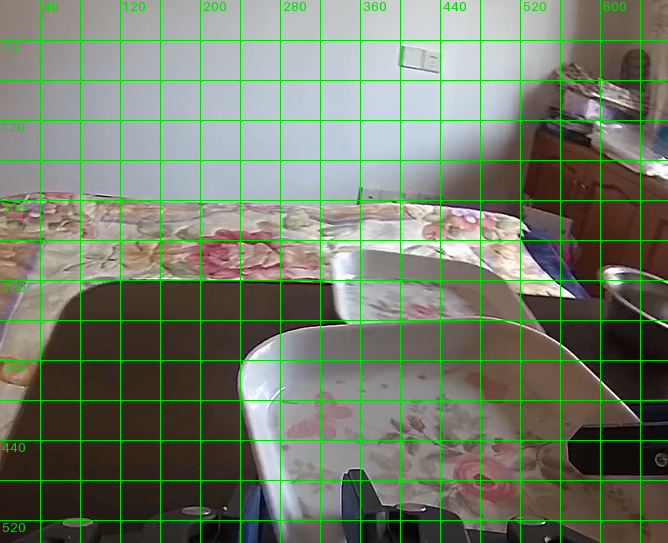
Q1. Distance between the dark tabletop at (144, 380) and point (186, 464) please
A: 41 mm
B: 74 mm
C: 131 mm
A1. B

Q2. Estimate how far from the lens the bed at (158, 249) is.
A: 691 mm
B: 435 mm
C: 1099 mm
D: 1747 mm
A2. C

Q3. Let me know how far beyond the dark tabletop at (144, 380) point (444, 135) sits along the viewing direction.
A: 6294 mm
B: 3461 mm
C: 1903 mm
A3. C

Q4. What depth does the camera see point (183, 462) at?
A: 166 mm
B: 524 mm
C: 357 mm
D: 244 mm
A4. D

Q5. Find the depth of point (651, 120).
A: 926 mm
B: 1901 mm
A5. B

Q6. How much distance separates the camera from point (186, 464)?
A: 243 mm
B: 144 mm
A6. A

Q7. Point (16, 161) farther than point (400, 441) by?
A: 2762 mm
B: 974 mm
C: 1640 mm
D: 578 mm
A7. C

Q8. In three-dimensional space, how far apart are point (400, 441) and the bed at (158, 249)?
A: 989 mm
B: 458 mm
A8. A

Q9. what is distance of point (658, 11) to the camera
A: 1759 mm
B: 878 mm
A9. A

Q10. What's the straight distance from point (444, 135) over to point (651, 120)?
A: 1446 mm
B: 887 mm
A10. B

